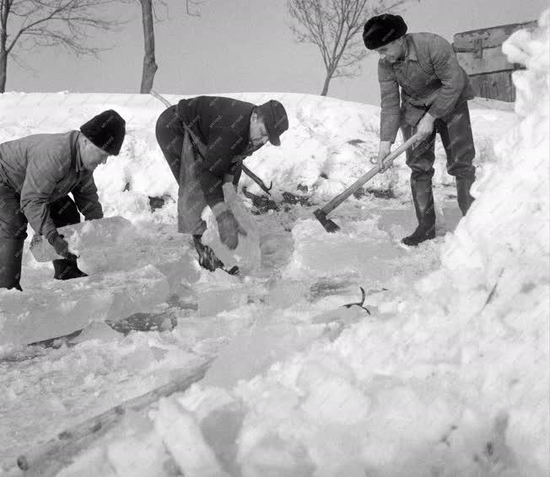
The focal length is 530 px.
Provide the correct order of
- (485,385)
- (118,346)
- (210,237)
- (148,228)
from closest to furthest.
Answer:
(485,385), (118,346), (210,237), (148,228)

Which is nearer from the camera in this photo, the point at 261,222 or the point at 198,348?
the point at 198,348

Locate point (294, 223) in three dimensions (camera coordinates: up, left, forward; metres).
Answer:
(0.15, -0.20, 5.30)

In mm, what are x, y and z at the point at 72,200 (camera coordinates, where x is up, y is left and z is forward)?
(278, 1494, 3936)

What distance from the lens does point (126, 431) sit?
1422 mm

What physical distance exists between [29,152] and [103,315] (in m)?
1.13

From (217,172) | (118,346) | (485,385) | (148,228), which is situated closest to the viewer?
(485,385)

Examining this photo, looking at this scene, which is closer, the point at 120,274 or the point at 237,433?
the point at 237,433

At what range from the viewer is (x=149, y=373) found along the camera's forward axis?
2.33 metres

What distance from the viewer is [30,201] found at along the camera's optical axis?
318cm

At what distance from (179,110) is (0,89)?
1140cm

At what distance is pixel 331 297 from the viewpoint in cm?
316

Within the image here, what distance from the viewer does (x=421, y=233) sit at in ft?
13.9

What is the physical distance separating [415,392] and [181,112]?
2.79 metres

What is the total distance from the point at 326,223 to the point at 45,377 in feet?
8.52

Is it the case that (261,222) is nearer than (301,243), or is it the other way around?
(301,243)

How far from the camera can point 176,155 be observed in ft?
12.7

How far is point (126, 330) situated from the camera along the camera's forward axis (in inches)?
118

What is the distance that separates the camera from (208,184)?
349 cm

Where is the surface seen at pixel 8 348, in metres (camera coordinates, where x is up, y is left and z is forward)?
(-0.57, 1.37, 2.73)

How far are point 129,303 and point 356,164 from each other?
13.6 ft

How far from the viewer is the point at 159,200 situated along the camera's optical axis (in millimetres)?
5852

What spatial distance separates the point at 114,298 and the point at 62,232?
25.9 inches
